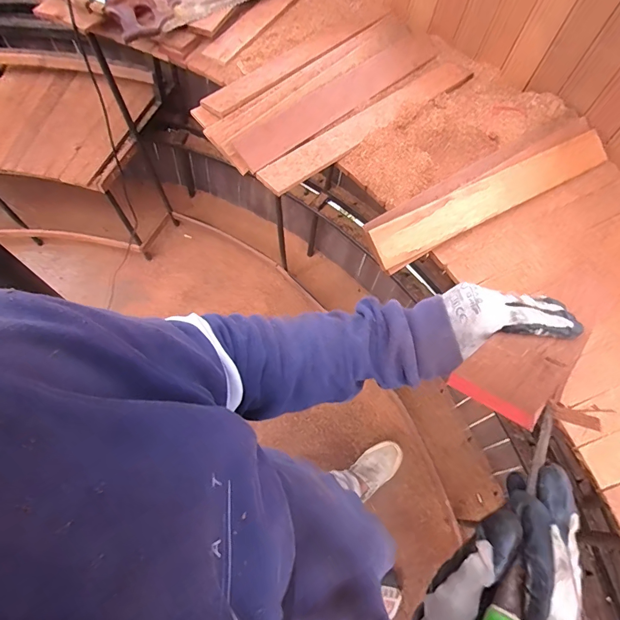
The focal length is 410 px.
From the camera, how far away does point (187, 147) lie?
153.5 cm

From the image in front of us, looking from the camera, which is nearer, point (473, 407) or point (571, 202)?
point (571, 202)

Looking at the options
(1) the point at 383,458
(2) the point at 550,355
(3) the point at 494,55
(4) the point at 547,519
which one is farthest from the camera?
(1) the point at 383,458

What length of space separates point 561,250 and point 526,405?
1.684 feet

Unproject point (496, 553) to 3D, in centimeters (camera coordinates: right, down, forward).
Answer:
(10.8, 14.2, 23.6)

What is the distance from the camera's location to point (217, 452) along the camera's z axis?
0.714 feet

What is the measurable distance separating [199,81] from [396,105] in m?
0.89

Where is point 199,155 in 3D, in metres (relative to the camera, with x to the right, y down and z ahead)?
(-0.424, -0.597, 1.563)

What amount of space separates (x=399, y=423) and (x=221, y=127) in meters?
1.02

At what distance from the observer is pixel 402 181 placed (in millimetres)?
712

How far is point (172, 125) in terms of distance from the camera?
153.7 cm

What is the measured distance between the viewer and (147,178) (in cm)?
164.0

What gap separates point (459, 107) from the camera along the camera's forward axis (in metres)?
0.81

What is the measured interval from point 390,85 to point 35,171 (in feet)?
3.50

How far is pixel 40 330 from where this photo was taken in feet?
0.64

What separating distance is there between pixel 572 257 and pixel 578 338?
1.196 ft

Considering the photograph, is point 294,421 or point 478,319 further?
point 294,421

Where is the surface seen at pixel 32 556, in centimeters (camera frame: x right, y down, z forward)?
(-10.2, 9.0, 14.9)

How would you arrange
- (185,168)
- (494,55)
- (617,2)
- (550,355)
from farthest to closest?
1. (185,168)
2. (494,55)
3. (617,2)
4. (550,355)

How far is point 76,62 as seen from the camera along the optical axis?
134.0 centimetres

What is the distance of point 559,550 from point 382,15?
3.416 feet

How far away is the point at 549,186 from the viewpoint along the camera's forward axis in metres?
0.72

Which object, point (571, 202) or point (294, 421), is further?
point (294, 421)
